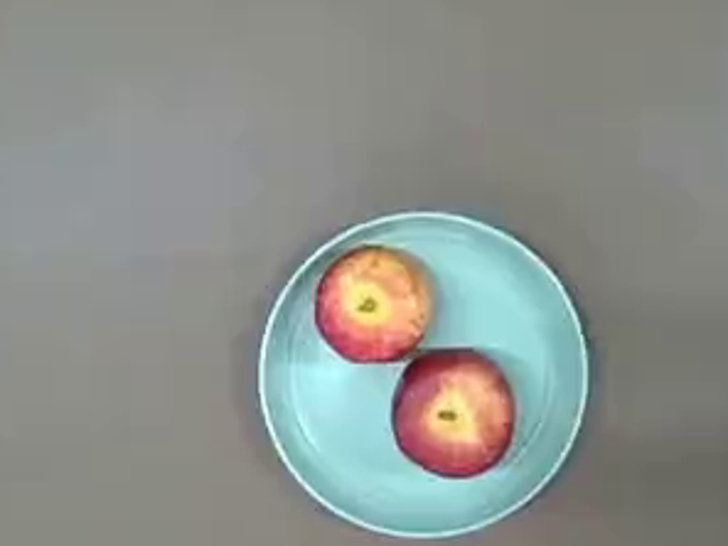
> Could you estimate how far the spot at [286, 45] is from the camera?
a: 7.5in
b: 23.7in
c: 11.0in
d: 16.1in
b
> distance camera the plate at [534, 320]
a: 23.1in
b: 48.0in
a
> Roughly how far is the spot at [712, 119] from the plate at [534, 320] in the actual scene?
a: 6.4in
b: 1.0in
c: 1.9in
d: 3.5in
a
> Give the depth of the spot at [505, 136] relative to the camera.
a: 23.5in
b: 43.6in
a
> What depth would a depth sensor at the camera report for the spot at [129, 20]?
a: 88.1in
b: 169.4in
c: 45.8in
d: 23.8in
d
